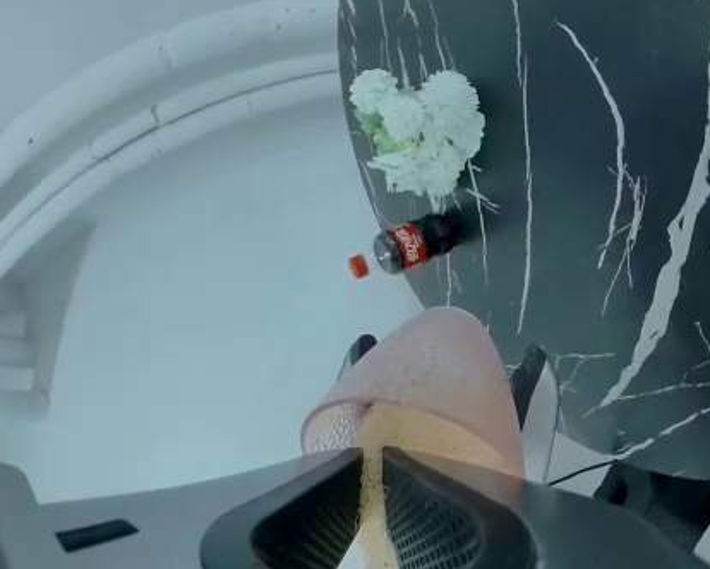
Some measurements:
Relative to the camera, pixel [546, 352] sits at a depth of 10.5 inches.
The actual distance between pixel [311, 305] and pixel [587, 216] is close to 25.6 inches.
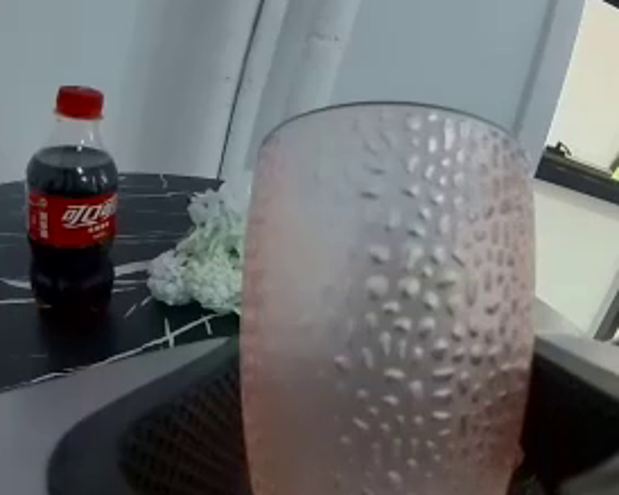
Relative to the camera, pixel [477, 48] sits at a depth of 28.1 inches.
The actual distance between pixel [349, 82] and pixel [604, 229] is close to 51.4 inches.
